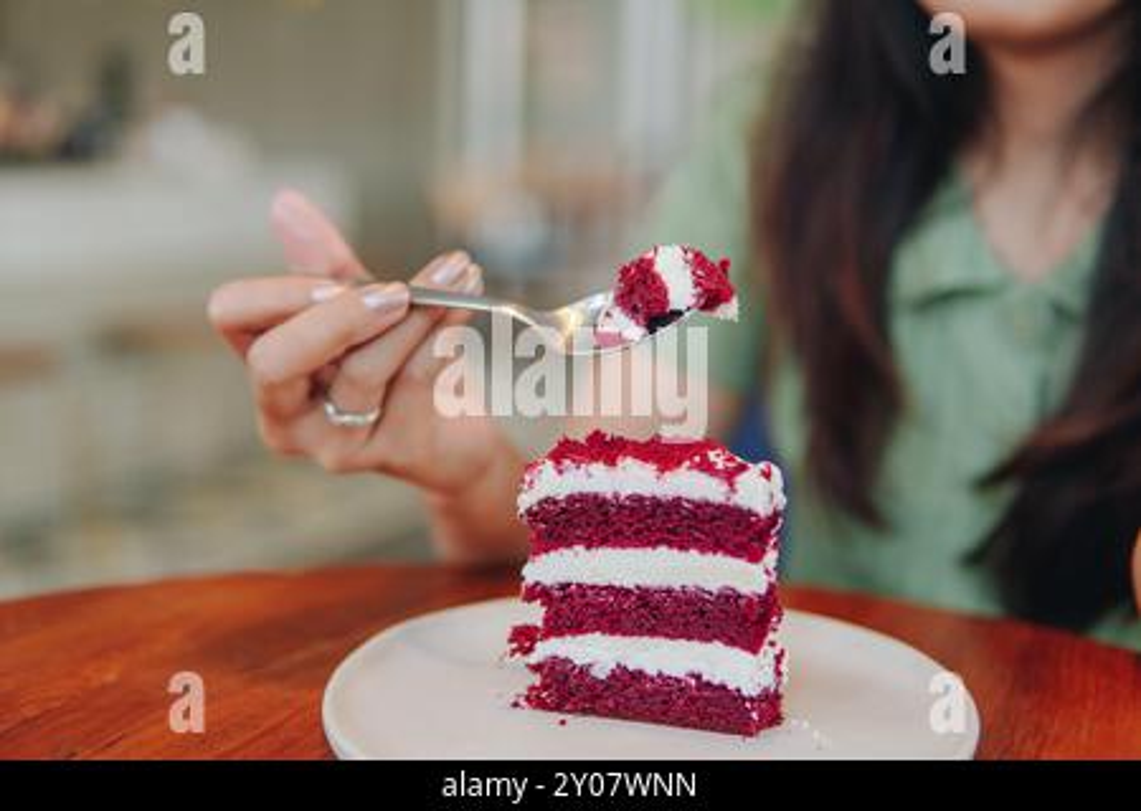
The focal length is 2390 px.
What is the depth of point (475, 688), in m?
0.67
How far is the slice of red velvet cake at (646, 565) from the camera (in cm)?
70.3
